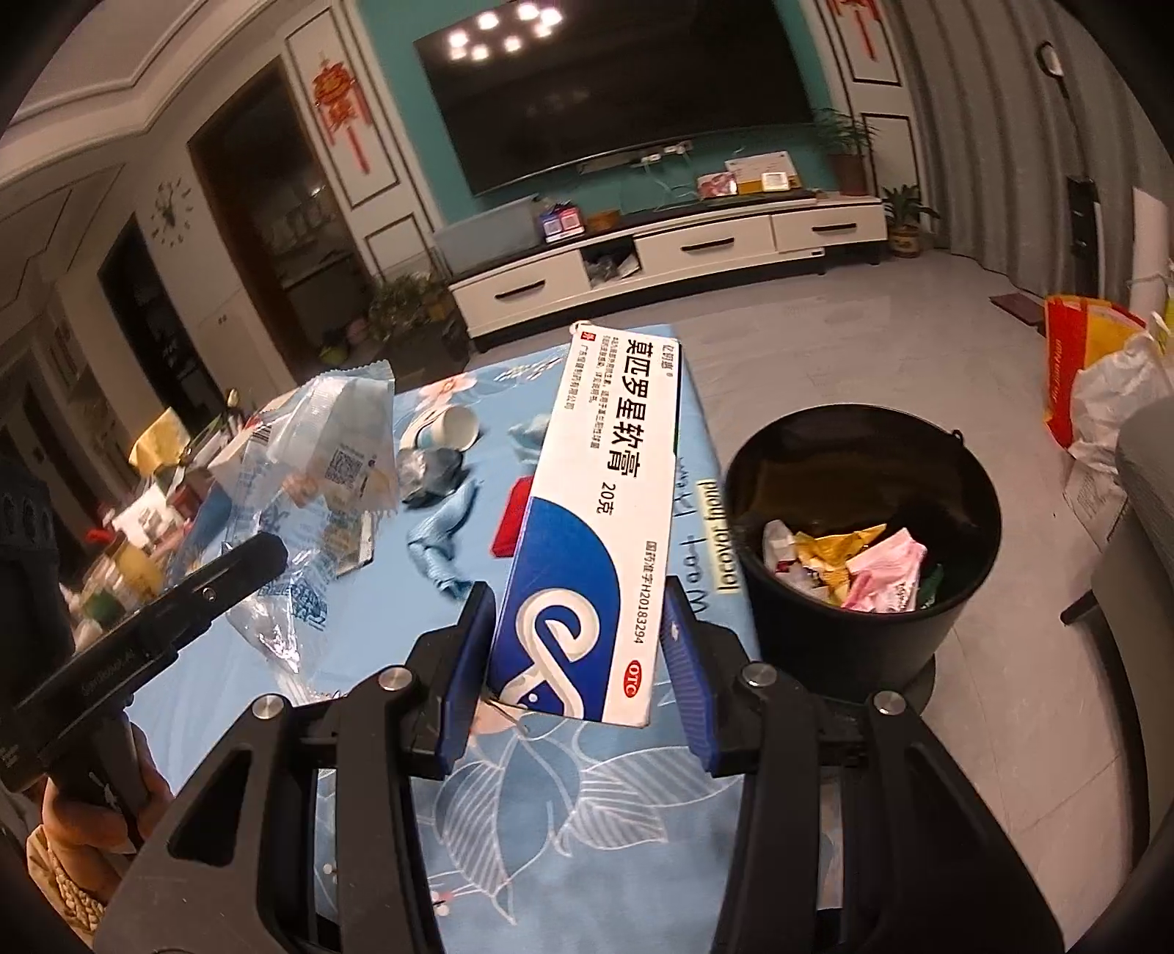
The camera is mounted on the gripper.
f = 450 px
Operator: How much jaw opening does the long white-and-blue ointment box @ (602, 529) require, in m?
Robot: 0.039 metres wide.
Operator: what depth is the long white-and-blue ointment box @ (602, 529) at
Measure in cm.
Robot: Maybe 12.0 centimetres.
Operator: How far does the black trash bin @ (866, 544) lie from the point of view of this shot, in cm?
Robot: It's about 36.8 centimetres away.
